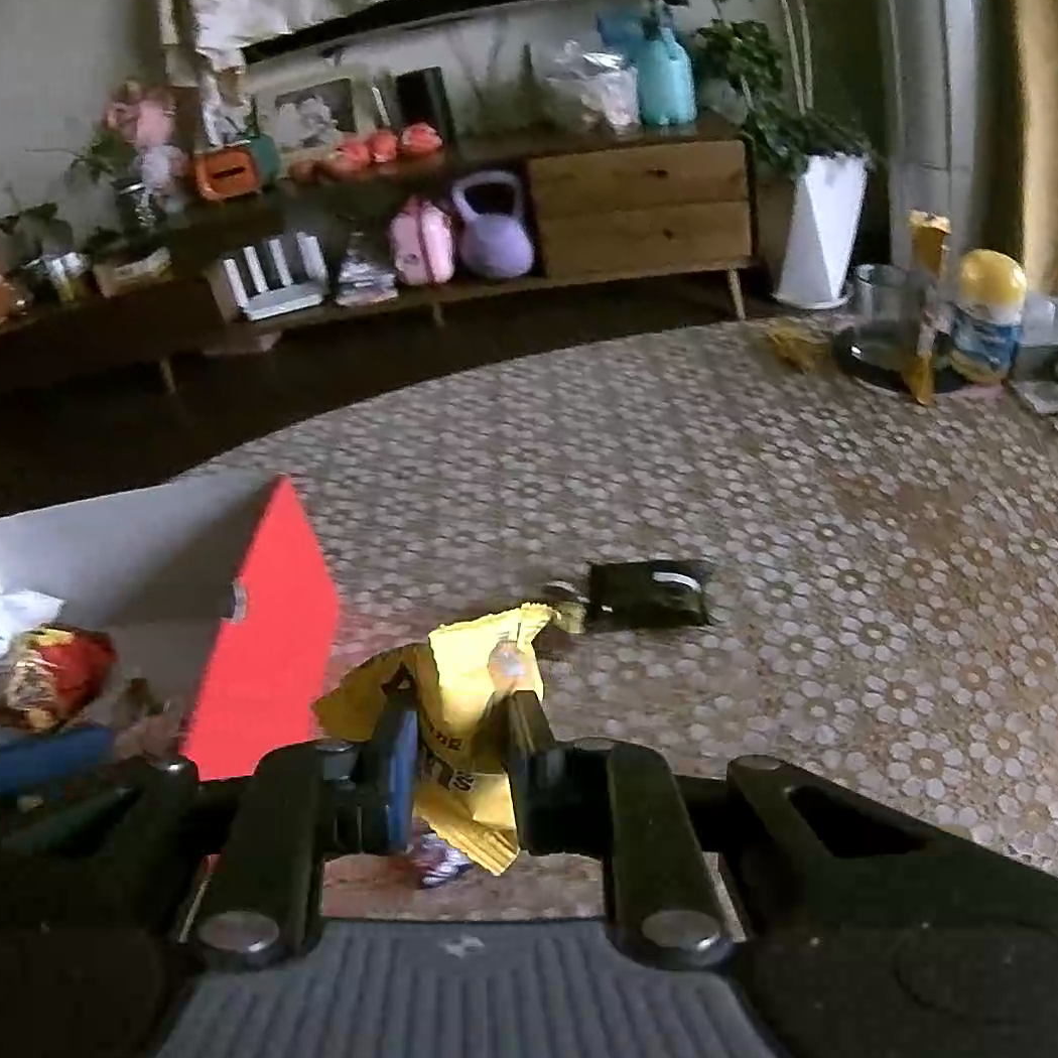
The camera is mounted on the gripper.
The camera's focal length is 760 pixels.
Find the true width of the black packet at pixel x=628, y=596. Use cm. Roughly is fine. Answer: It measures about 4cm.
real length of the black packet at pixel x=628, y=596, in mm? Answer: Roughly 68mm at its longest.
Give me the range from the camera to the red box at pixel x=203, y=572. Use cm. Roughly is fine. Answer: Its depth is about 48cm.
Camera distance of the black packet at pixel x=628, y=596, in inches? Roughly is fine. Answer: I'd say 16in.
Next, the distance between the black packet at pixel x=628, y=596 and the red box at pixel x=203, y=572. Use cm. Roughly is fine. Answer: ~27cm
